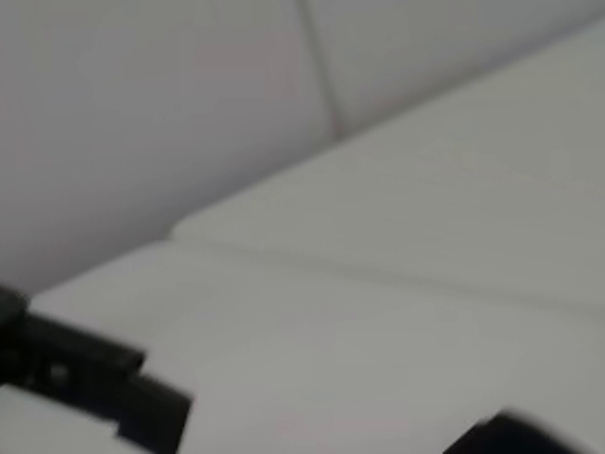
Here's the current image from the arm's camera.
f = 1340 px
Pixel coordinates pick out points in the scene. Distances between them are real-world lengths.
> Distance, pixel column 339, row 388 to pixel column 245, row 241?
0.289 m
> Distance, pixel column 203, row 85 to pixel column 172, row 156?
0.059 m
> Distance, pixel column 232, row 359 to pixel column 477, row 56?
0.545 m
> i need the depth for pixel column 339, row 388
0.624 m
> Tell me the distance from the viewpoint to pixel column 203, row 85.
1.015 m
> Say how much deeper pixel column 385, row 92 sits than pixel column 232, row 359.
0.410 m
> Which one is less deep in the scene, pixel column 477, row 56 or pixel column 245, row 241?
pixel column 245, row 241
